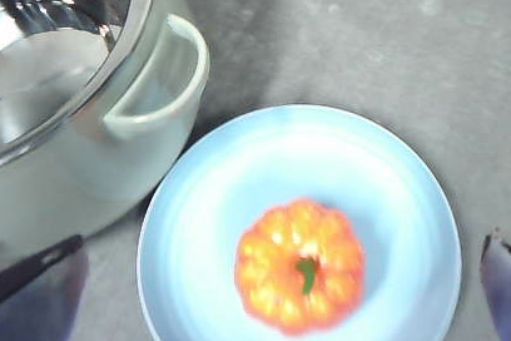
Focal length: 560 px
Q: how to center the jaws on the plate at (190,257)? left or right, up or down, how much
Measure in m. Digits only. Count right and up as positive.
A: [-0.063, -0.135]
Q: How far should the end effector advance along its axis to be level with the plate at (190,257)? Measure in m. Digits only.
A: 0.205
